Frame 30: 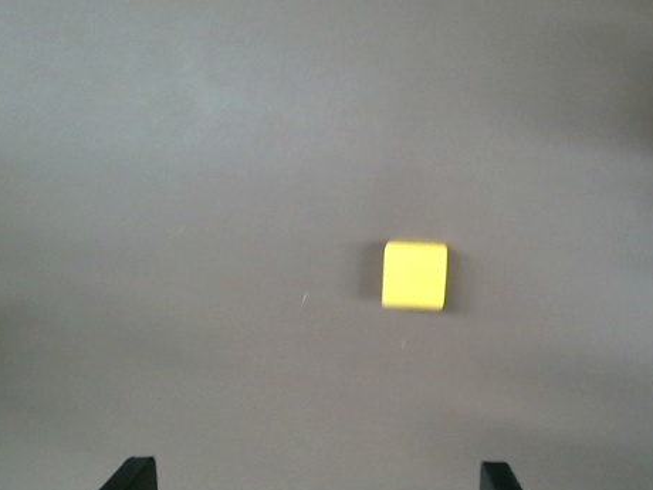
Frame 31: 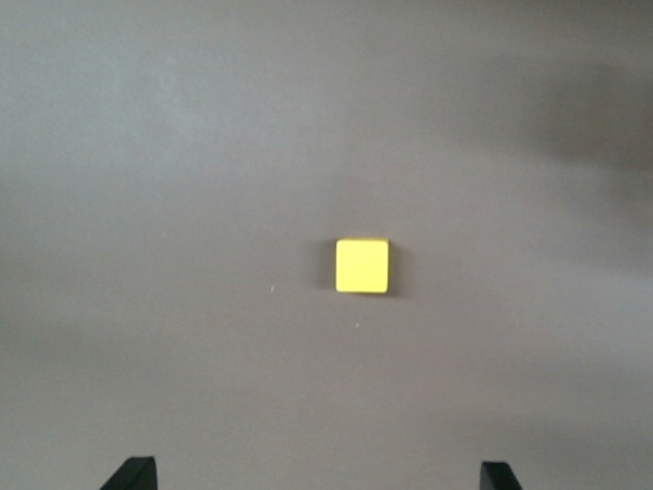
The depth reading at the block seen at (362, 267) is 20.9 inches.
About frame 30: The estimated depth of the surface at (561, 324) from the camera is 18.4 inches.
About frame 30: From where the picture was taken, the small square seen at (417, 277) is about 17.1 inches away.
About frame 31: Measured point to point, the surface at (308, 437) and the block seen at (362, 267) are 8.4 inches apart.
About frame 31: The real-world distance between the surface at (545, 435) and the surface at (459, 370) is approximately 4.7 inches.
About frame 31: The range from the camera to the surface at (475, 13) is 21.8 inches.
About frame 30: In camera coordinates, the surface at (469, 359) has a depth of 19.0 inches.
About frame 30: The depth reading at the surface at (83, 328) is 21.6 inches.
